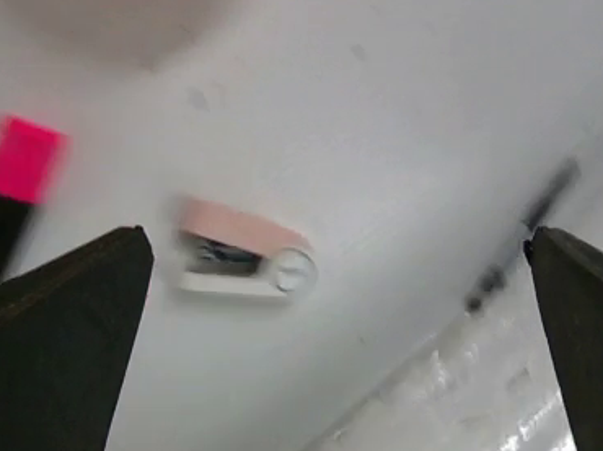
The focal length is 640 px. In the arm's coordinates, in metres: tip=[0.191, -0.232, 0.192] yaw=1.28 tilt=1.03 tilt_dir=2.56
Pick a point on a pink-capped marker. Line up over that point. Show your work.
Pink-capped marker: at (25, 152)
Going straight down, the gripper lands at: (209, 229)
Gap right in the picture ≈ -0.076 m
Gap up in the picture ≈ 0.033 m
Picture right, in the arm's axes = (cos(yaw), sin(yaw)) = (cos(1.28), sin(1.28)) = (0.287, 0.958)
Picture up, in the arm's axes = (-sin(yaw), cos(yaw)) = (-0.958, 0.287)
Move = gap right * picture right + gap up * picture up = -0.076 * (0.287, 0.958) + 0.033 * (-0.958, 0.287) = (-0.053, -0.063) m
Target = tip + move = (0.191, -0.232) + (-0.053, -0.063) = (0.138, -0.295) m
Length of the move = sqrt((-0.053)^2 + (-0.063)^2) = 0.082 m
Lined up to begin with (within 0.02 m)? 0.082 >= 0.02, so no
